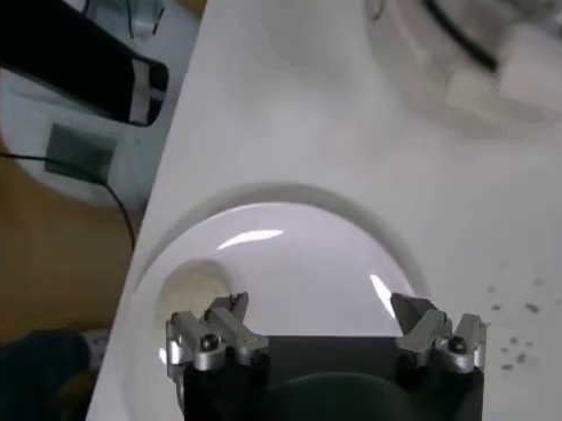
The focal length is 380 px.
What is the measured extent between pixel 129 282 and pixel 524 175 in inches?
18.39

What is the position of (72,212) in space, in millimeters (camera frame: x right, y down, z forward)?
(-657, 5, 1220)

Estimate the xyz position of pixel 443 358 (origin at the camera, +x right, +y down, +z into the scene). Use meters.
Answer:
(0.064, 0.059, 0.144)

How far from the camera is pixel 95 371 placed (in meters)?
1.15

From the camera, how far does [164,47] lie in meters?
0.99

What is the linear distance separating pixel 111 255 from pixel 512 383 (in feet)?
3.70

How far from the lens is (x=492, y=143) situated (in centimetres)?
42.1

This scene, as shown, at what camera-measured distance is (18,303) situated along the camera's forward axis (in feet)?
3.97

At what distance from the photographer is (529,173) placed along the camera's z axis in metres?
0.42

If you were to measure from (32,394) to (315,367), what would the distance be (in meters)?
1.00

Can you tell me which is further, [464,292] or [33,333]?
[33,333]

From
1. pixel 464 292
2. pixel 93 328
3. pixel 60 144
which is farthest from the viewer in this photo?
pixel 93 328

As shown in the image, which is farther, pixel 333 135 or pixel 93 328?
pixel 93 328

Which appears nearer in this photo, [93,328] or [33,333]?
[33,333]

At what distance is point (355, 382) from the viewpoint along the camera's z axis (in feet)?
0.43

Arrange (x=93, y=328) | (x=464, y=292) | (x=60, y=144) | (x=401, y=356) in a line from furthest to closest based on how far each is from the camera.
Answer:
(x=93, y=328), (x=60, y=144), (x=464, y=292), (x=401, y=356)

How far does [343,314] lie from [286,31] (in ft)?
1.09

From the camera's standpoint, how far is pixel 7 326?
1.21 meters

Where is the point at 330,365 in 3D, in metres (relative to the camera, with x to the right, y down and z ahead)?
(0.019, 0.061, 0.145)

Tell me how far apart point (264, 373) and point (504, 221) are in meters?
0.38

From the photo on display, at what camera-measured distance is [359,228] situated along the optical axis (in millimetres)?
391

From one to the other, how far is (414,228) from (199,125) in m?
0.27

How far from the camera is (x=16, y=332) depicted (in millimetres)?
1207
